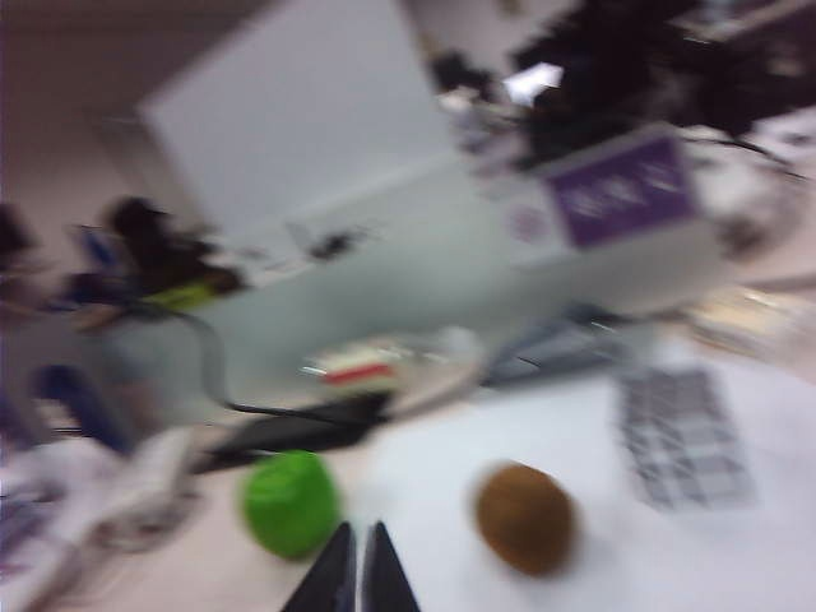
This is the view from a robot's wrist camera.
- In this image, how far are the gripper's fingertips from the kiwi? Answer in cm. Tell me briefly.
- About 26.5 cm straight-line.
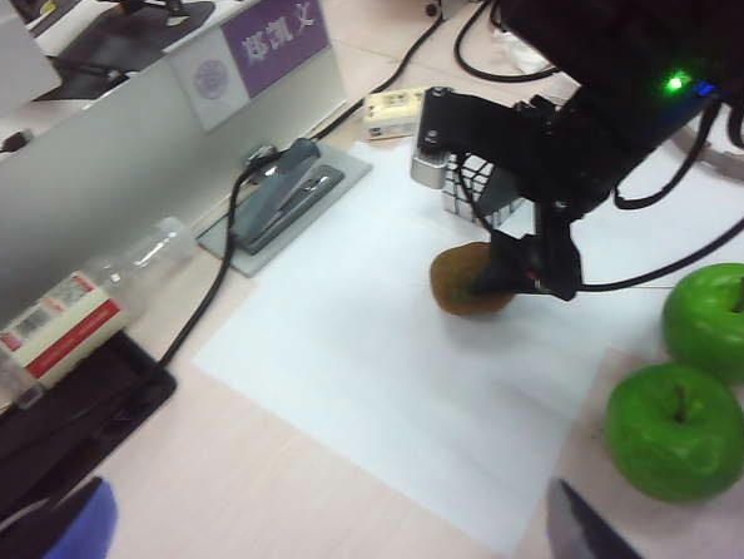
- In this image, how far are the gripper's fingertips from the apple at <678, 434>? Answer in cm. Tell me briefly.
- About 29.6 cm straight-line.
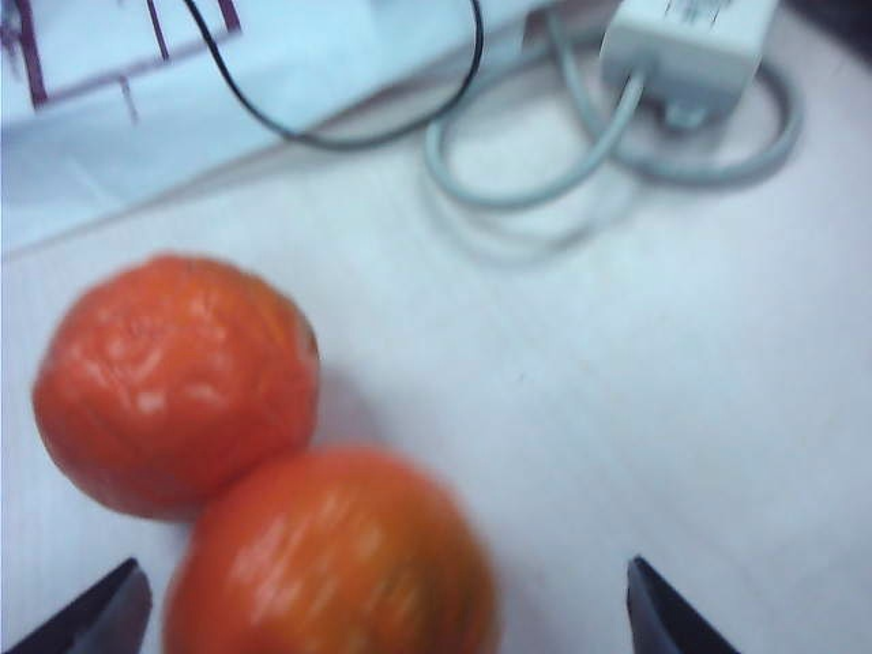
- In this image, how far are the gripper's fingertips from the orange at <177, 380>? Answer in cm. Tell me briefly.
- About 8.0 cm straight-line.
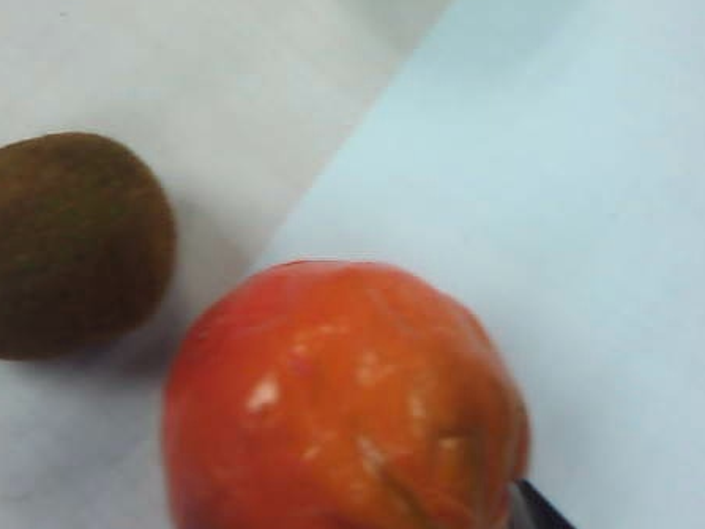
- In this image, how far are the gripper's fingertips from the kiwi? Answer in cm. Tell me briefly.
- About 9.1 cm straight-line.
